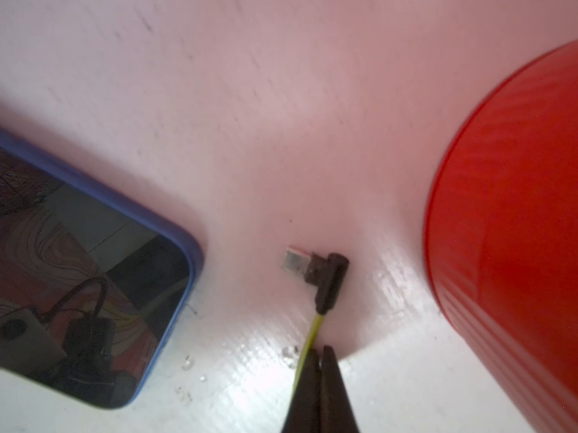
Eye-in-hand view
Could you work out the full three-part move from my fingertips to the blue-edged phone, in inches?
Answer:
left 3.2 inches; up 1.4 inches; forward 0.2 inches
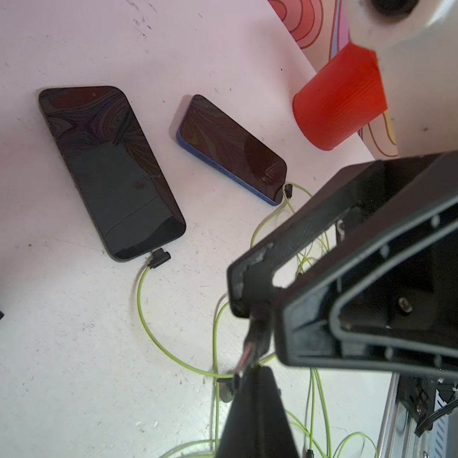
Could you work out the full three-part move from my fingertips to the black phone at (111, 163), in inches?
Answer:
left 4.8 inches; up 0.8 inches; forward 7.1 inches
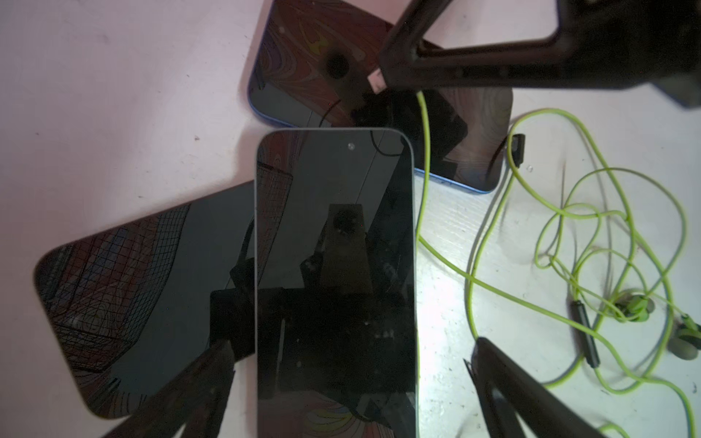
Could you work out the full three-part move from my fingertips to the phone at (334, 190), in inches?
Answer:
left 0.3 inches; up 1.7 inches; forward 2.1 inches
